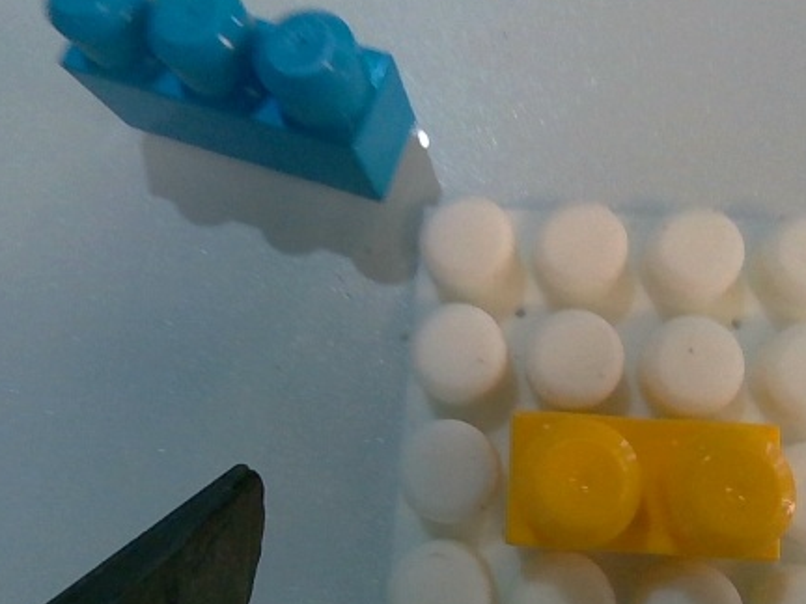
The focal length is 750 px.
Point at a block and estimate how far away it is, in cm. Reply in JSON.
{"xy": [648, 483], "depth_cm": 16.7}
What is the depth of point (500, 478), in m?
0.20
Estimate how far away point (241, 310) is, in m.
0.26
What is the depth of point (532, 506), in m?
0.17
